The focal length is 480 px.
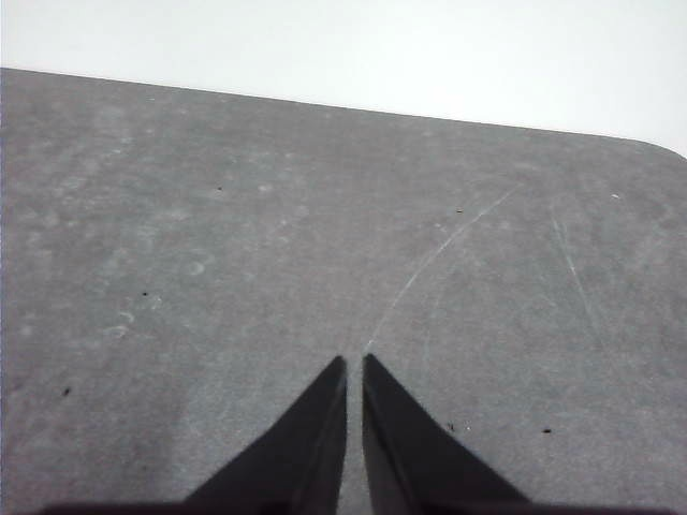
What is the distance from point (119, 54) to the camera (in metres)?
0.62

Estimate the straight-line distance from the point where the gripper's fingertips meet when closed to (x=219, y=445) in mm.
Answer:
138

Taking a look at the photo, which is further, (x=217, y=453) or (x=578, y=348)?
(x=578, y=348)

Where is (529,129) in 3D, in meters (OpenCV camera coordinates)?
(0.254, -0.181, 0.694)

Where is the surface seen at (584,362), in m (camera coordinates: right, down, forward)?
(0.147, 0.067, 0.308)

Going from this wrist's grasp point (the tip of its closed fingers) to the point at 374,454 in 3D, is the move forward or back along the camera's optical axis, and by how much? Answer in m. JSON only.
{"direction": "back", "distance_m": 0.023}

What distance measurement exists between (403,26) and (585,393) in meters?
0.49

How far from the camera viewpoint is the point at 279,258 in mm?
361

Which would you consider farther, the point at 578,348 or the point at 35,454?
the point at 578,348

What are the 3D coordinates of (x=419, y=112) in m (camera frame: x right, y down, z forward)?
(0.093, -0.200, 0.672)

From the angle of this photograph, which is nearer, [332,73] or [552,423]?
[552,423]

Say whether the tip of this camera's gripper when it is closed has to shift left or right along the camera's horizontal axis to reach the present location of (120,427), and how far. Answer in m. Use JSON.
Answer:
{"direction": "left", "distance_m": 0.111}

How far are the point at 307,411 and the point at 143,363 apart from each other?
0.20 metres

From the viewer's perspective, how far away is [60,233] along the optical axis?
35.1cm

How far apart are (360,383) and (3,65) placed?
2.208 feet

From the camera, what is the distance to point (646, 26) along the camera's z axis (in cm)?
59.1

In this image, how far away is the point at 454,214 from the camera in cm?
45.4

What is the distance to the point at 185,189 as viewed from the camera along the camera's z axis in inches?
16.93

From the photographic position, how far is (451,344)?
0.31 m

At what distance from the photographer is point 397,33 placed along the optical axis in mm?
604

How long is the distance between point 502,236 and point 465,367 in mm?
175

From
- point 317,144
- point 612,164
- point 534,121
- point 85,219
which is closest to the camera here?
point 85,219

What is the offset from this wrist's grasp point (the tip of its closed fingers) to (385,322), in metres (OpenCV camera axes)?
(0.021, 0.014, 0.193)

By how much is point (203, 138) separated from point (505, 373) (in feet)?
1.31

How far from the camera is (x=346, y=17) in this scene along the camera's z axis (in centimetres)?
59.4

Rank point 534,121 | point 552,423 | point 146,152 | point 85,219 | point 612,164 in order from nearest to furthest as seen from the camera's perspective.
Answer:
1. point 552,423
2. point 85,219
3. point 146,152
4. point 612,164
5. point 534,121

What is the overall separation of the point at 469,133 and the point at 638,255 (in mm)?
296
